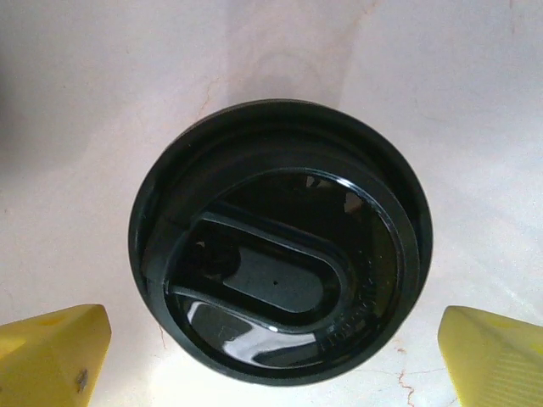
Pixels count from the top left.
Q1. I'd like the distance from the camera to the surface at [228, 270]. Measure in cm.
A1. Measured from the camera, the surface at [228, 270] is 9.5 cm away.

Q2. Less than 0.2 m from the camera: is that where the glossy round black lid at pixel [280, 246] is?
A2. Yes

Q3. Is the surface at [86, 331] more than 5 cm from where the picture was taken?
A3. Yes

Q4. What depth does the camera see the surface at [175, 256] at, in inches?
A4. The surface at [175, 256] lies at roughly 3.5 in from the camera.

